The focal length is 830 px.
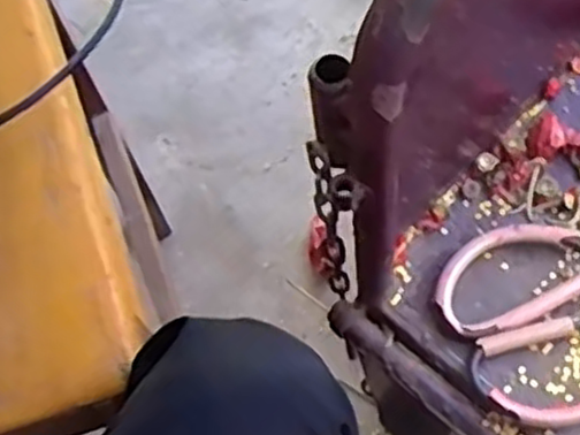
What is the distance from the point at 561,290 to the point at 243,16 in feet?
2.47

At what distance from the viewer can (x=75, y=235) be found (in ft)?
1.57

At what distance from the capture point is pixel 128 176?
73.8 cm

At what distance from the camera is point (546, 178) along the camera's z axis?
18.09 inches

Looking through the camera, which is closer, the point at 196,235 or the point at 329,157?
the point at 329,157

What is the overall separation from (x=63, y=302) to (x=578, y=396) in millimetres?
275

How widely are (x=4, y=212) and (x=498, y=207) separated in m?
0.28

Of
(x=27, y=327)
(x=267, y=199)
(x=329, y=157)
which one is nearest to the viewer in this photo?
(x=329, y=157)

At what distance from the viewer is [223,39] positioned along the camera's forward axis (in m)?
1.08

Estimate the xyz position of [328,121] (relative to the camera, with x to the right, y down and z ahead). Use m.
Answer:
(0.016, -0.039, 0.334)

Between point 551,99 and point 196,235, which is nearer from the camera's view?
point 551,99

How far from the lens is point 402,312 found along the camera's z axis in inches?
17.28

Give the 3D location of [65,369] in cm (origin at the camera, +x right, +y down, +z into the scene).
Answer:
(-11.4, 7.8, 43.7)

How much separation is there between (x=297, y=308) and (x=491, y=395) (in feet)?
1.69

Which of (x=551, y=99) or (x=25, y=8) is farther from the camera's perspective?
(x=25, y=8)

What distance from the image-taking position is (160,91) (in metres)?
1.06

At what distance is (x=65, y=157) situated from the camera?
50.4 cm

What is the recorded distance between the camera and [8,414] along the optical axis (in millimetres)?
433

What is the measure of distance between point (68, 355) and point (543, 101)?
1.005ft

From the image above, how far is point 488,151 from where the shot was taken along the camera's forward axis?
1.543 feet

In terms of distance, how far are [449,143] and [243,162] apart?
54.9 cm

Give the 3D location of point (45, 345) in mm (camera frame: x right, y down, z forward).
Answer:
(-127, 67, 448)

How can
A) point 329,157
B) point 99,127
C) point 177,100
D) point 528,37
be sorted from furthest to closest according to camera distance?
point 177,100, point 99,127, point 528,37, point 329,157
